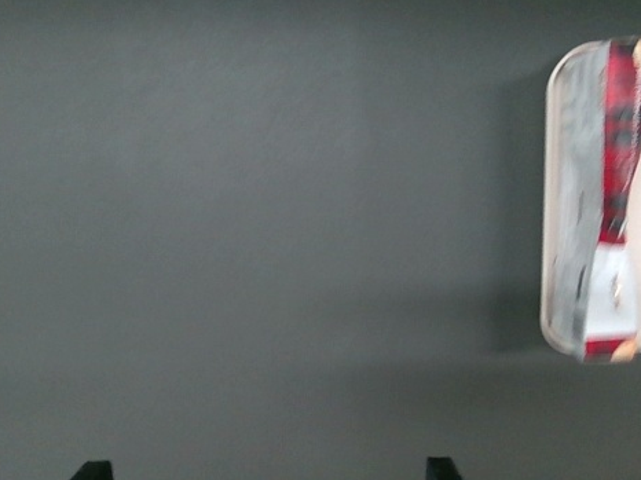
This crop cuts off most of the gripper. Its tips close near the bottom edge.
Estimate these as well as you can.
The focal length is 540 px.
How much farther forward along the gripper's axis is the box near (611, 201) than the fingertips, in millimeters? Reply in plain English.
=> The forward offset of the box near (611, 201) from the gripper's fingertips along the gripper's axis is 259 millimeters.
The box near (611, 201) — how much sideways and how much up or down to line up, in millimeters? Reply in plain English.
=> Along its own axes, the gripper should go toward the box near (611, 201) by 249 millimeters right and 79 millimeters up.
